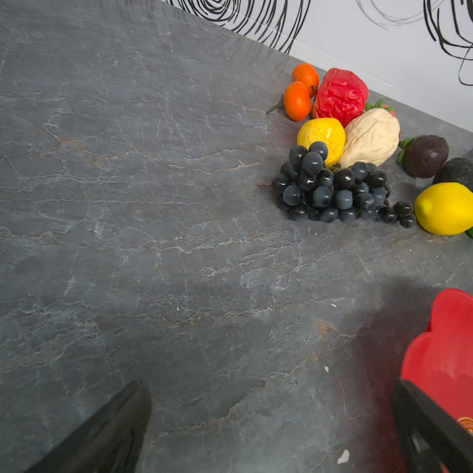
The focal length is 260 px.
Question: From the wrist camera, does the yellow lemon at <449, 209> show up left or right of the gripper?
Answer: The answer is right.

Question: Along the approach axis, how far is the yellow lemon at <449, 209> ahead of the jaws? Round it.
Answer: Roughly 0.24 m ahead of the tips.

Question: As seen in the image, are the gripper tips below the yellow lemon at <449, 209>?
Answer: Yes.

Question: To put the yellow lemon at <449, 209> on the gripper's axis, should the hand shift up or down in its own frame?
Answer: Move the gripper down.

